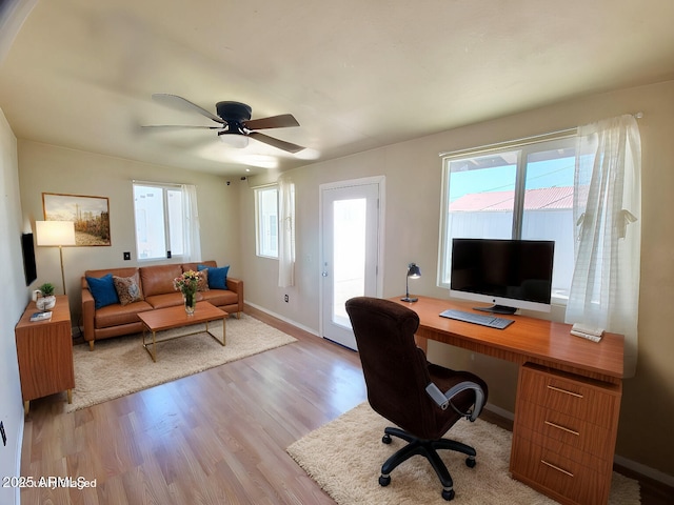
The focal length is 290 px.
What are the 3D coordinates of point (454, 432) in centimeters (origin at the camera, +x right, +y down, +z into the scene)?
(90, 138, 219)

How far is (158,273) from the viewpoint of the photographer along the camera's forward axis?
446 centimetres

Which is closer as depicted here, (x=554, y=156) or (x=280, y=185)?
(x=554, y=156)

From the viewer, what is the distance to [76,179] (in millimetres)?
3881

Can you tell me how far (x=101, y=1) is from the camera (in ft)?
3.99

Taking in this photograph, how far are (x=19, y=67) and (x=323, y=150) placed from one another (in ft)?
7.89

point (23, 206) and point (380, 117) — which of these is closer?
point (380, 117)

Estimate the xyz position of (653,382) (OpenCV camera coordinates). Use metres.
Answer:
(2.01, 0.83, 1.83)

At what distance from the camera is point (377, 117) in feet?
7.74

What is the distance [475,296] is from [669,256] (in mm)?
1119

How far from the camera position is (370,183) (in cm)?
335

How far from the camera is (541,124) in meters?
2.16

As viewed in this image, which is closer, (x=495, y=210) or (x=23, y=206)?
(x=495, y=210)

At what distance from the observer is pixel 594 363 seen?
147cm

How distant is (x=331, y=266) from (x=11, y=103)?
10.8ft

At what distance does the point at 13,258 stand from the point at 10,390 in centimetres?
126

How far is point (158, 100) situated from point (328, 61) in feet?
3.30

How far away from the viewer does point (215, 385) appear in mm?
2803

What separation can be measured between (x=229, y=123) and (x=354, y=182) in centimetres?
169

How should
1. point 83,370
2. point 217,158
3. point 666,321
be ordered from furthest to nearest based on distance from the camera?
point 217,158 > point 83,370 > point 666,321

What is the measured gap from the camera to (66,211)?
151 inches

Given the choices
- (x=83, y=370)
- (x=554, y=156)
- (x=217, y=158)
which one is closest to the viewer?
(x=554, y=156)

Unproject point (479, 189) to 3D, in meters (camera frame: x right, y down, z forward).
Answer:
(1.27, -0.56, 2.56)
